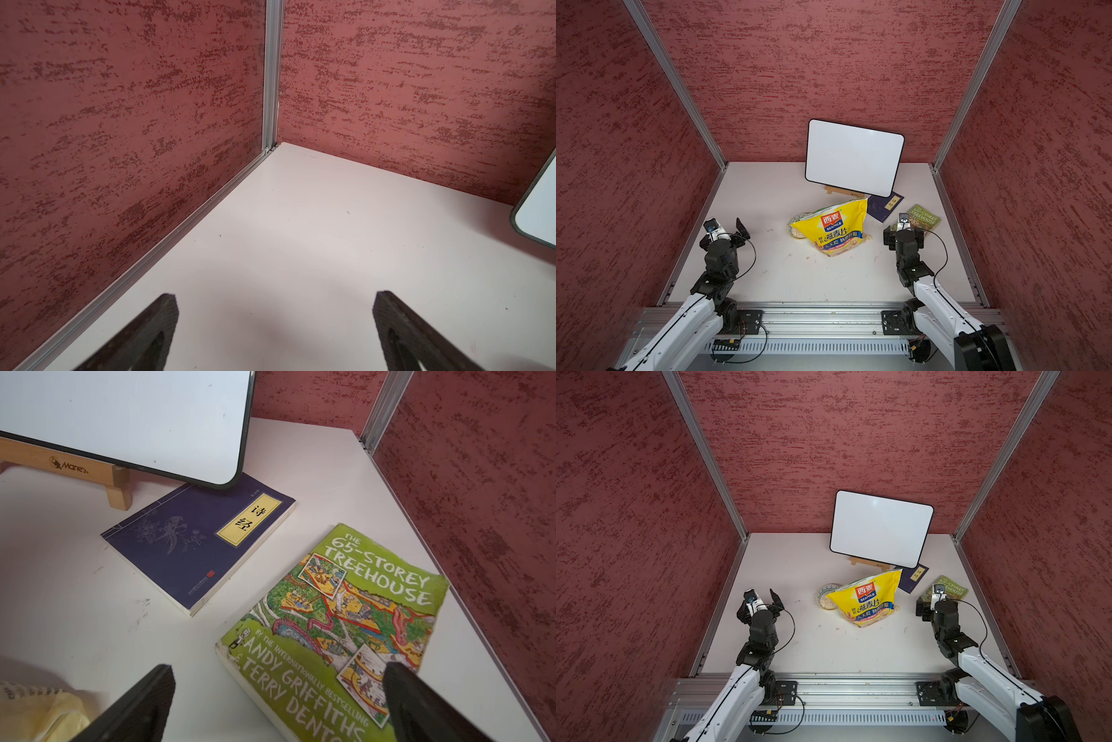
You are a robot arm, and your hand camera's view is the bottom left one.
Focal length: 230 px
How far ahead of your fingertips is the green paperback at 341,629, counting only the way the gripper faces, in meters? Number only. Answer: 0.080
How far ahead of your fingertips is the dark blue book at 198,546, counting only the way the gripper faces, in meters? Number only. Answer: 0.152
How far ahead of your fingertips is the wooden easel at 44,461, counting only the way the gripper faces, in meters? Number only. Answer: 0.166
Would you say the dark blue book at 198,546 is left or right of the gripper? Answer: left
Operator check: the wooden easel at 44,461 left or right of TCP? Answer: left
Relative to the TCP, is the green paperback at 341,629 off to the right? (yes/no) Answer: Yes
